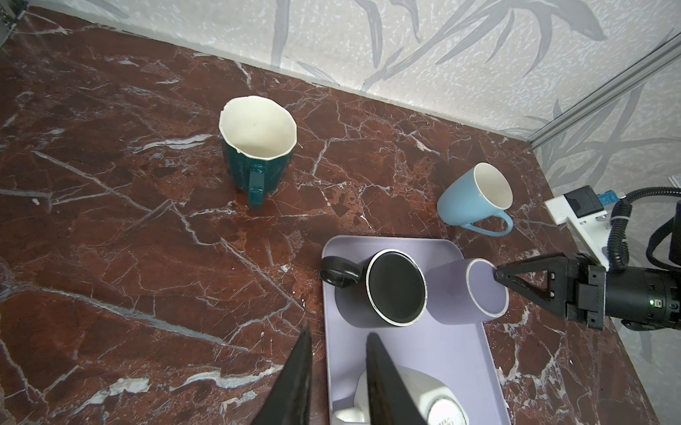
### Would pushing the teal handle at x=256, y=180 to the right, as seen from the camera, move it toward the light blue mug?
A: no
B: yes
B

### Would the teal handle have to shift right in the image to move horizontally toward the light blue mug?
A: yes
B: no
A

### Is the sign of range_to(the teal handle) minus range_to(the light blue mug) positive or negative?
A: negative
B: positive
A

